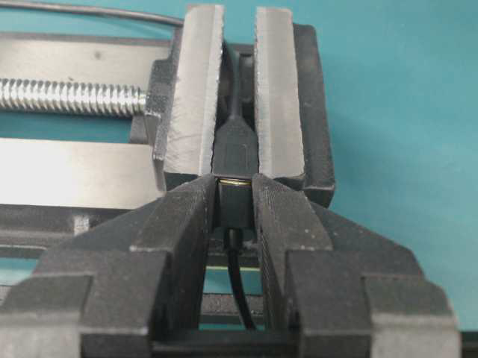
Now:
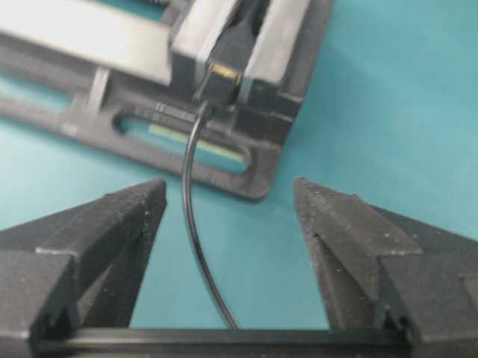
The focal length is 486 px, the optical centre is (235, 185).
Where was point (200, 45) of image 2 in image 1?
[196, 157]
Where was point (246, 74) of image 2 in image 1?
[262, 176]
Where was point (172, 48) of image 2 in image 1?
[165, 170]
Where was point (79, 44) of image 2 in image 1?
[45, 195]
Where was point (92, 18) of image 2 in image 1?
[52, 160]
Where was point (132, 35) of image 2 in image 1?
[105, 166]
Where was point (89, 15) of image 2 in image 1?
[47, 157]
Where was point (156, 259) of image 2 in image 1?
out of view
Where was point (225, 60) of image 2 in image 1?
[231, 167]
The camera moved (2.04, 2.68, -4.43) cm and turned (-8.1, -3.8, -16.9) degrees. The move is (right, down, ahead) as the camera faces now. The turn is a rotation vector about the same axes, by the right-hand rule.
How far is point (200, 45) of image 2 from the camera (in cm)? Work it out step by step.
In image 1: (196, 157)
Lens distortion: small
Corrected for the turn = (196, 157) rotated by (8.1, 3.8, 16.9) degrees = (248, 83)
Disparity in x = 248 - 200 = 48 px
Pixels from centre = 248 - 235 = 13 px
Depth = (focal length * move right - pixels from centre * move ahead) / disparity = (486 * 2.04 - 13 * (-4.43)) / 48 = (991.44 - (-57.59)) / 48 = 1049.03 / 48 = 21.9 cm
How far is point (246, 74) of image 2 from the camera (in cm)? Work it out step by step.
In image 1: (262, 176)
Lens distortion: small
Corrected for the turn = (262, 176) rotated by (8.1, 3.8, 16.9) degrees = (306, 121)
Disparity in x = 306 - 246 = 60 px
Pixels from centre = 306 - 235 = 71 px
Depth = (focal length * move right - pixels from centre * move ahead) / disparity = (486 * 2.04 - 71 * (-4.43)) / 60 = (991.44 - (-314.53)) / 60 = 1305.97 / 60 = 21.8 cm
